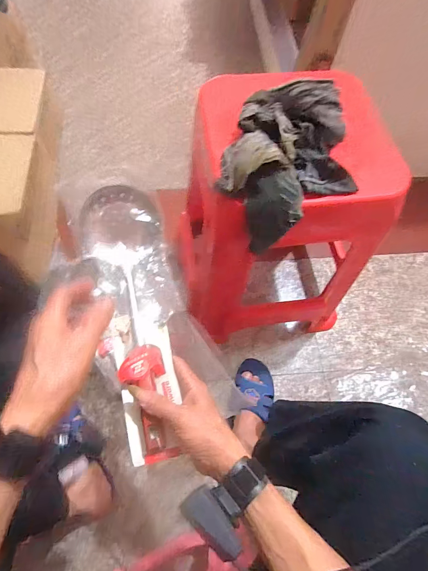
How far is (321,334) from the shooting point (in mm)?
859

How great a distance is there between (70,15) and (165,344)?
1.705m

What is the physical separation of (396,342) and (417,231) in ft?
3.100

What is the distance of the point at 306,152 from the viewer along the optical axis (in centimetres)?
44.3

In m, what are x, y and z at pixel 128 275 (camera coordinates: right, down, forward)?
(-0.127, -0.014, 0.464)

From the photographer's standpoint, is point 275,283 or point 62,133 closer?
point 275,283

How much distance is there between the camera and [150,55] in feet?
4.345

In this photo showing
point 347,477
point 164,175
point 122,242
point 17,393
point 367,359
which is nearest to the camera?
point 17,393

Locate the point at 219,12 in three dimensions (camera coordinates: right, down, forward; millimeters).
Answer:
(25, -1203, 1384)

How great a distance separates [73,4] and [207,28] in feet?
2.070

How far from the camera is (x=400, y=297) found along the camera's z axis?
3.006 feet

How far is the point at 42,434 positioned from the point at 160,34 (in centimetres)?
165.4

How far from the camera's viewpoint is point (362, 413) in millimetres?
411

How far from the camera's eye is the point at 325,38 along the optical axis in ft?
2.725

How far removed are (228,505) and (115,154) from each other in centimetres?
109.2

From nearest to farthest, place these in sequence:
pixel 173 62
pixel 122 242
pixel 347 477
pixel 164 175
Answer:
pixel 347 477 < pixel 122 242 < pixel 164 175 < pixel 173 62

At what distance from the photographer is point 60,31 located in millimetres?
1346

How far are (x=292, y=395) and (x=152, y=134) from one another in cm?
99.0

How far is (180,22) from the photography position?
4.576ft

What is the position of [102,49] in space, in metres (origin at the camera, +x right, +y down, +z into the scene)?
(-0.474, -1.000, 1.332)

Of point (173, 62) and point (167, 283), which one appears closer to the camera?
point (167, 283)

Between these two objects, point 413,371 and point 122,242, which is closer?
point 122,242

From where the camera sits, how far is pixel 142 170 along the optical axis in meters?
1.071
